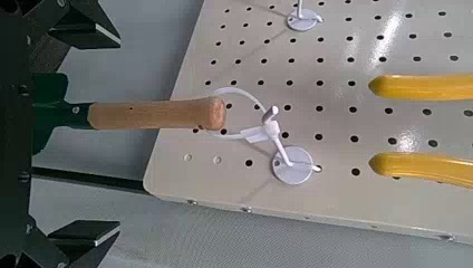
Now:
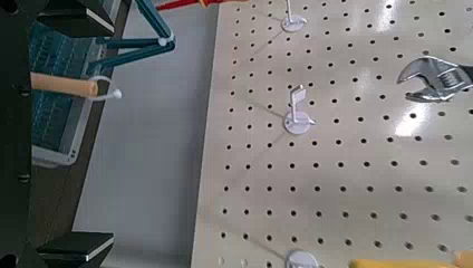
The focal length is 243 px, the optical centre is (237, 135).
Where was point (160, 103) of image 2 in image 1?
[147, 19]
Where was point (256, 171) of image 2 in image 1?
[246, 66]
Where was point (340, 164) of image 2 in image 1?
[350, 60]
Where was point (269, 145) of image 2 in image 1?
[265, 42]
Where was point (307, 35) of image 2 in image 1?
out of view
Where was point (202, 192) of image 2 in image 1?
[178, 87]
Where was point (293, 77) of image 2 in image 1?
out of view
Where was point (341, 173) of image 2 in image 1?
[351, 68]
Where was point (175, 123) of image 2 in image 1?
[161, 37]
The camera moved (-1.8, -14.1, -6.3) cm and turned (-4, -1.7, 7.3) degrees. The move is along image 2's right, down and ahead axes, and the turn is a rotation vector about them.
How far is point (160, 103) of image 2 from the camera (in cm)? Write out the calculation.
In image 1: (147, 19)
Lens distortion: small
With the camera's turn undone = (147, 19) rotated by (4, 1.7, -7.3) degrees = (137, 11)
Shift in y = 11 − 103 = -92 px
Pixels from centre = 11 − 135 = -124 px
Depth = (focal length × move down − pixels from centre × move ahead) ÷ shift = (243 × (-14.1) − (-124) × (-6.3)) ÷ (-92) = (-3426.3 − 781.2) ÷ (-92) = -4207.5 ÷ (-92) = 45.7 cm
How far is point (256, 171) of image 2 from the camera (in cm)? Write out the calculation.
In image 1: (246, 66)
Lens distortion: small
With the camera's turn undone = (246, 66) rotated by (4, 1.7, -7.3) degrees = (243, 46)
Shift in y = 46 − 171 = -125 px
Pixels from centre = 46 − 135 = -89 px
Depth = (focal length × move down − pixels from centre × move ahead) ÷ shift = (243 × (-14.1) − (-89) × (-6.3)) ÷ (-125) = (-3426.3 − 560.7) ÷ (-125) = -3987 ÷ (-125) = 31.9 cm
